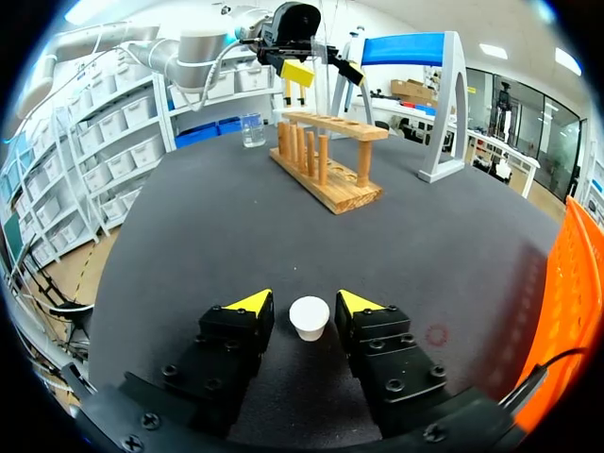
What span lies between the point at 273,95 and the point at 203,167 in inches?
82.94

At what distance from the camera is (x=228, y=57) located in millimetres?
1217

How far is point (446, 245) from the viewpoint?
159 millimetres

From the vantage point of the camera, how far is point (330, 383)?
0.08 m

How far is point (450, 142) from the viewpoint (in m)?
2.89

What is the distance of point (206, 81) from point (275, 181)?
275 mm

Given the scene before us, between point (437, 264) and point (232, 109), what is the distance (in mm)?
2483

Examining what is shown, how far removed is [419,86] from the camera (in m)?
2.49

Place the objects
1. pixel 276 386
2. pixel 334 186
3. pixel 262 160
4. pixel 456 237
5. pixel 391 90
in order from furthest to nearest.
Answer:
pixel 391 90 > pixel 262 160 > pixel 334 186 > pixel 456 237 > pixel 276 386

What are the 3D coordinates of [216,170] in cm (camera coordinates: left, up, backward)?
(17.6, 9.9, -35.7)

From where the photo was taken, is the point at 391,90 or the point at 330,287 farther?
the point at 391,90

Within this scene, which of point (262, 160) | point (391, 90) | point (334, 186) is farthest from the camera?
point (391, 90)

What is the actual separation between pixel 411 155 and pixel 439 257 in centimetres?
30.1

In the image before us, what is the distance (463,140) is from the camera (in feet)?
0.90

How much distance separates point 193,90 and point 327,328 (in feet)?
1.53

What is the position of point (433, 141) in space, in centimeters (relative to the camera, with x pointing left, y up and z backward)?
(-19.4, 12.1, -24.0)

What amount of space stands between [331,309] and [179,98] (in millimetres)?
1903

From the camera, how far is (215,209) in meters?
0.24

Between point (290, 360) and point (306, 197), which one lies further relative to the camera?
point (306, 197)

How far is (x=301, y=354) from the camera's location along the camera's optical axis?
100 mm

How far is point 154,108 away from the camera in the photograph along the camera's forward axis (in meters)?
1.28

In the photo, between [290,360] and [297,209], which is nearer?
[290,360]

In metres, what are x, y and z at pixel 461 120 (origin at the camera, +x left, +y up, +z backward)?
(-0.293, 0.188, -0.252)
